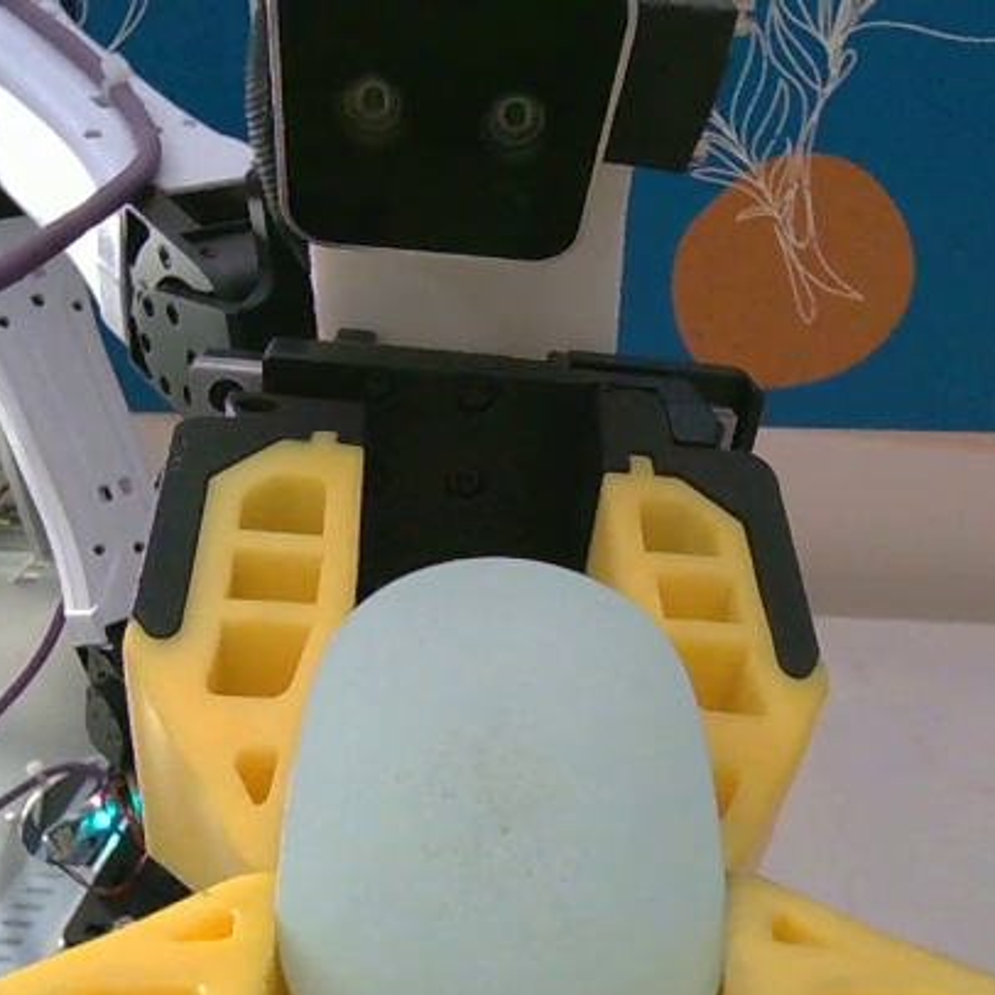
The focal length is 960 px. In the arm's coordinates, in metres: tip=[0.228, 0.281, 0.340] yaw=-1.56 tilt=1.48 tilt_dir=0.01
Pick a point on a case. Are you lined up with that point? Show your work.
Case: pixel (503, 858)
Spot straight below the gripper: (506, 933)
Offset right in the image ≈ 0.000 m
Offset up in the image ≈ -0.005 m, ignoring height (the point only appears above the landing spot because of the viewpoint)
Image right, in the arm's axes = (cos(yaw), sin(yaw)) = (cos(-1.56), sin(-1.56)) = (0.011, -1.000)
Image up, in the arm's axes = (-sin(yaw), cos(yaw)) = (1.000, 0.011)
Move = offset right * image right + offset up * image up = 0.000 * (0.011, -1.000) + (-0.005) * (1.000, 0.011) = (-0.005, 0.000) m
Goal = tip + move = (0.228, 0.281) + (-0.005, 0.000) = (0.223, 0.281) m
Distance to move = sqrt((-0.005)^2 + 0.000^2) = 0.005 m
Lined up (within 0.02 m)? 0.005 < 0.02, so yes
